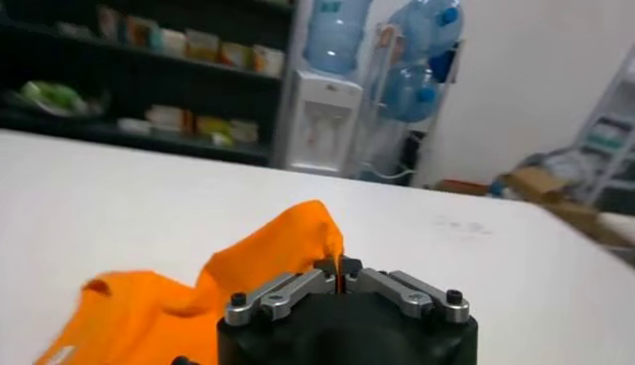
Compute the depth of point (542,136) in camera coordinates. Roughly is fine.
2.2 m
Compute the depth of point (617,174) in camera coordinates. Roughly is fine.
2.1 m
Compute the depth of point (420,104) in camera coordinates. Roughly is fine.
1.5 m
Compute the depth of point (595,283) in camera coordinates. Roughly is fine.
0.5 m
Compute the depth of point (186,90) in camera coordinates. Roughly is fine.
1.7 m
